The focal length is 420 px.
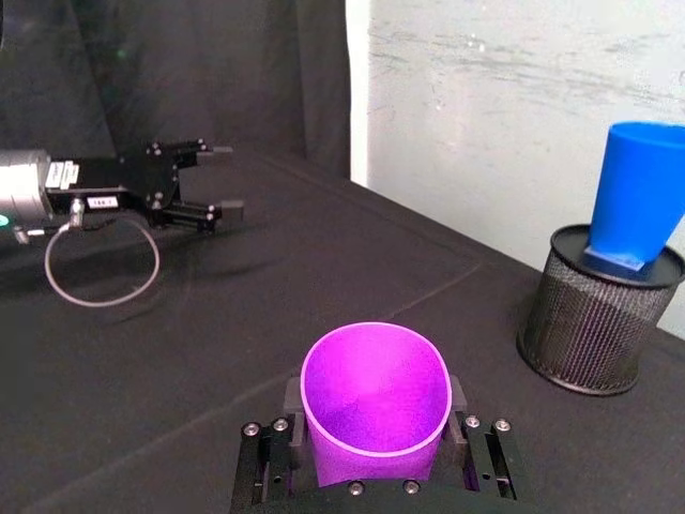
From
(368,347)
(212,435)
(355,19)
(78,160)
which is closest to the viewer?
(368,347)

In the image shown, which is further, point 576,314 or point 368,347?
point 576,314

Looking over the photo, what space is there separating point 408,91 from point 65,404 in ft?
2.708

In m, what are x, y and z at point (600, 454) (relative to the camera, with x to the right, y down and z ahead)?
(0.163, 0.124, 0.263)

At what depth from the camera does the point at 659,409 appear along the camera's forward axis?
0.962 feet

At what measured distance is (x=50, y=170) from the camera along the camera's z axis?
1.102 feet

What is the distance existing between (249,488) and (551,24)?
723mm

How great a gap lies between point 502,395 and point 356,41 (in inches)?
34.37

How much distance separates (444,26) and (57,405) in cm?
81.0

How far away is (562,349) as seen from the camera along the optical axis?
0.302m

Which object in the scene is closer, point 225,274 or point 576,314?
point 576,314

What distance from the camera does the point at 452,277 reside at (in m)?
0.436

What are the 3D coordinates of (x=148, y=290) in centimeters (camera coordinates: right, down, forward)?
(-19.1, 3.3, 41.4)

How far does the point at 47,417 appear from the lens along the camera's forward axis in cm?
28.6

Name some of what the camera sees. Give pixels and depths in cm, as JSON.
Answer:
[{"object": "purple cup", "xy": [375, 399], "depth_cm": 17.6}]

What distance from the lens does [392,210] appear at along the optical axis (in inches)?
22.91

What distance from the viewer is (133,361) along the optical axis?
331mm

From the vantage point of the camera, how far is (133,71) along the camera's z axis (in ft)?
2.373
